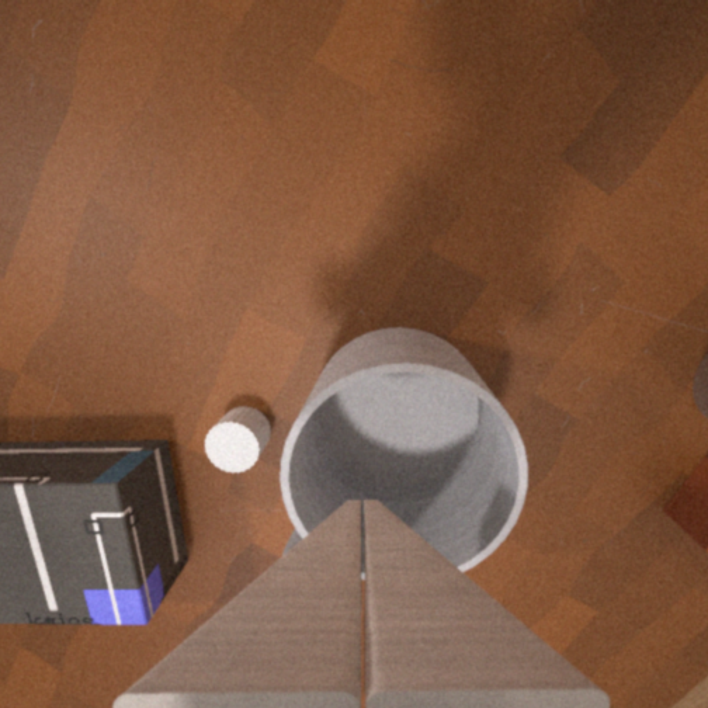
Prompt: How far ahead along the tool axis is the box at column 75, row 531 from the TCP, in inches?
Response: 2.3 inches forward.

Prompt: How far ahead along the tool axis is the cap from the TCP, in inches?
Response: 3.1 inches forward.

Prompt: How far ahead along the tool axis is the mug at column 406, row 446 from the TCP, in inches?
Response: 3.7 inches forward.

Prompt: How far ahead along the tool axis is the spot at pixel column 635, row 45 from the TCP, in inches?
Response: 3.5 inches forward.

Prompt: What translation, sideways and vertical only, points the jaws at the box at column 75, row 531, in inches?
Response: Adjust 5.1 inches left and 1.5 inches down.

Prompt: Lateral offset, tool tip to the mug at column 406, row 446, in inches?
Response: Probably 0.9 inches right.

